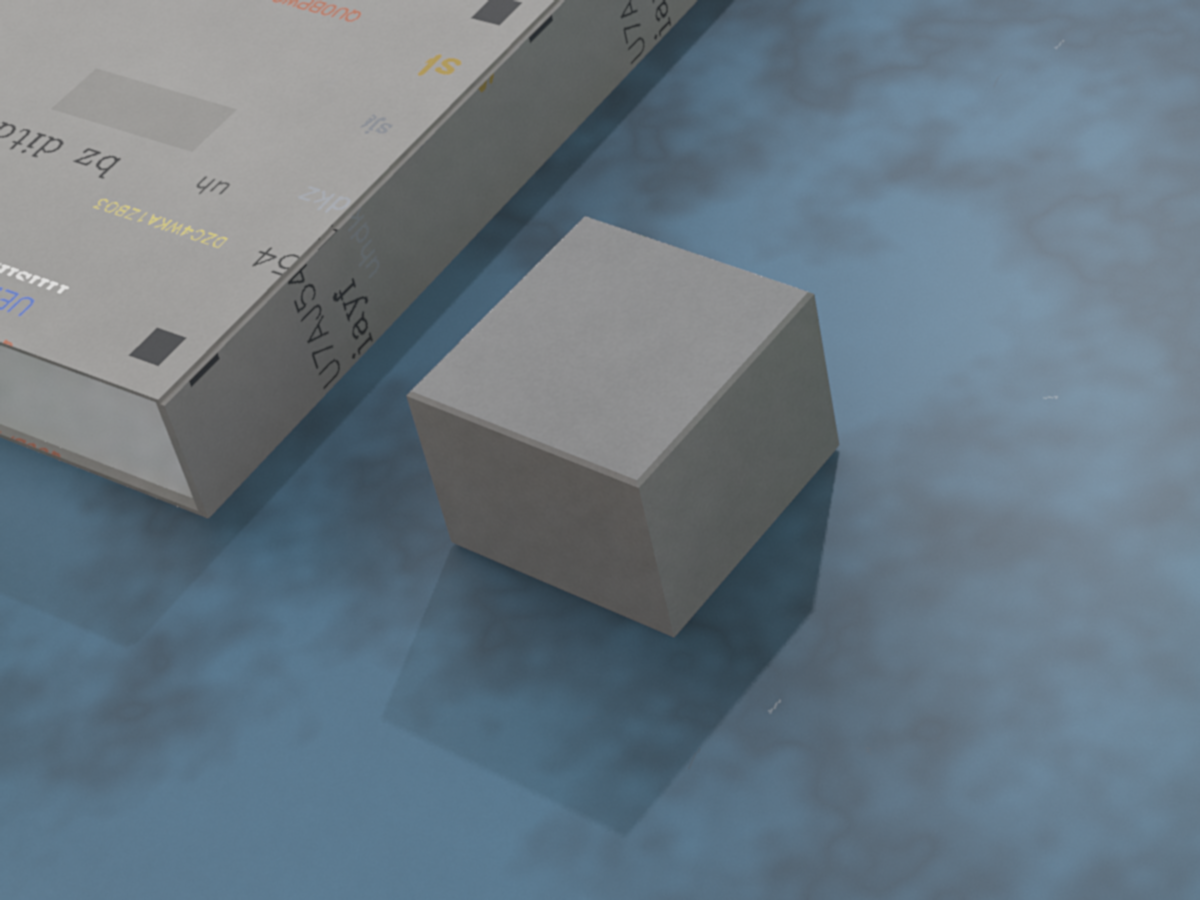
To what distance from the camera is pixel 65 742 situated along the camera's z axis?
0.45 meters

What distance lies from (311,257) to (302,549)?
0.05m

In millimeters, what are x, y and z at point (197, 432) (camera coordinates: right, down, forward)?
(-67, -3, 471)

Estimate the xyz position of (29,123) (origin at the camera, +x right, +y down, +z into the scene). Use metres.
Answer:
(-0.106, -0.061, 0.525)

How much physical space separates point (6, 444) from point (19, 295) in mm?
30

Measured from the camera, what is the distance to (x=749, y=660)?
17.12 inches

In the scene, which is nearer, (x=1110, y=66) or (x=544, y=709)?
(x=544, y=709)

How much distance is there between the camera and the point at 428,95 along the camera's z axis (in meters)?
0.51

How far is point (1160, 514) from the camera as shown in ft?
1.45

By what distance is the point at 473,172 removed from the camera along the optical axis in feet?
1.69

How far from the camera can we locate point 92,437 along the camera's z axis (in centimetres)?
48.8

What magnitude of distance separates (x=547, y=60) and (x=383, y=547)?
4.29 inches

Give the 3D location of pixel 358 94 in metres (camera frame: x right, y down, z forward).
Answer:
(-0.044, -0.064, 0.513)

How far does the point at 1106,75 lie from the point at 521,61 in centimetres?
10.8

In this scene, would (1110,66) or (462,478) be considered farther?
(1110,66)

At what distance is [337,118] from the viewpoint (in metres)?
0.51

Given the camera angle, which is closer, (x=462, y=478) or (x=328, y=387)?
(x=462, y=478)

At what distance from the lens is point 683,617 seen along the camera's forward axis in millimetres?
440

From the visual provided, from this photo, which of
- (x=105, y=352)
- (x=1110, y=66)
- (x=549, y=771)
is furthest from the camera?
(x=1110, y=66)

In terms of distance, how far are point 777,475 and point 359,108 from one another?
0.11 m

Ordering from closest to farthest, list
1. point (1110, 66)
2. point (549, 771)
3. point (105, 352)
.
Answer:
1. point (549, 771)
2. point (105, 352)
3. point (1110, 66)

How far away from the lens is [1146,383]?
1.518 feet

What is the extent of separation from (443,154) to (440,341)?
0.111 feet
